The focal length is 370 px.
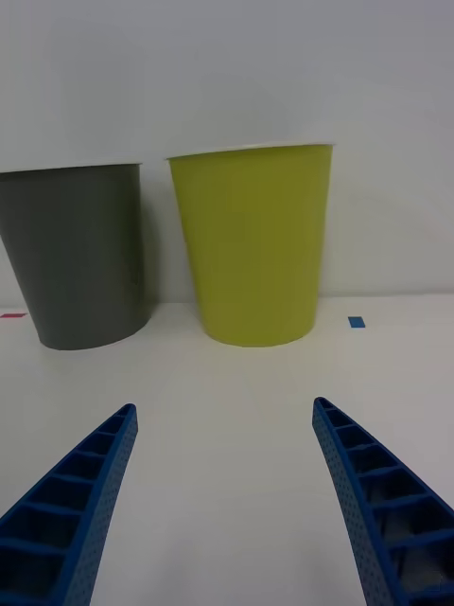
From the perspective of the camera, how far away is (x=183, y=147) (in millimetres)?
552

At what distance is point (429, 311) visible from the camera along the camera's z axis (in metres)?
0.53

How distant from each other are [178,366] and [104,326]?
13.0 cm

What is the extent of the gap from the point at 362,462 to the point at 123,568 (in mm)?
174

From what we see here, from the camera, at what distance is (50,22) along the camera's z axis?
0.50 m

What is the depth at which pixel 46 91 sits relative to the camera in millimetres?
540

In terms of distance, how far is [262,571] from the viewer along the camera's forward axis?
0.21 meters

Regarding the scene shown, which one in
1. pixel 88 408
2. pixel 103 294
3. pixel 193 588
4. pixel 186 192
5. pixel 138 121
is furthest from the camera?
pixel 138 121

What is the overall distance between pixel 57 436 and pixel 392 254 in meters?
0.53

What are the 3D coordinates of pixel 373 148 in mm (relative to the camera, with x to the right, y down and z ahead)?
(211, -222, 526)

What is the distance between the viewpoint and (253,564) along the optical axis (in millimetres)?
211

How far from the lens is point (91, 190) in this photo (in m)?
0.42

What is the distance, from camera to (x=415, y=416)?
0.32 metres

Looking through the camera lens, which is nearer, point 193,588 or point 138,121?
point 193,588

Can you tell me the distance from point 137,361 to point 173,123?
346 mm

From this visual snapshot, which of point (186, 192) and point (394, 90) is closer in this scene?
point (186, 192)

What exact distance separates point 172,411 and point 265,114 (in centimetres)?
42.1

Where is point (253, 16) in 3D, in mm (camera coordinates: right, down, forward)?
(37, -372, 475)

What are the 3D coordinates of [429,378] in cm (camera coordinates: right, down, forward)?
(20.7, 7.6, 37.4)

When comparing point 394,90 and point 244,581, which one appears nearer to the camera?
point 244,581

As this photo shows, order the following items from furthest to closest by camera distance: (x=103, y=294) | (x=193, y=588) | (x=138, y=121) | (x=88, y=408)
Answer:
(x=138, y=121) → (x=103, y=294) → (x=88, y=408) → (x=193, y=588)

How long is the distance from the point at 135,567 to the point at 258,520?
0.08 m

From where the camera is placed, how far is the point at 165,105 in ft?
1.74
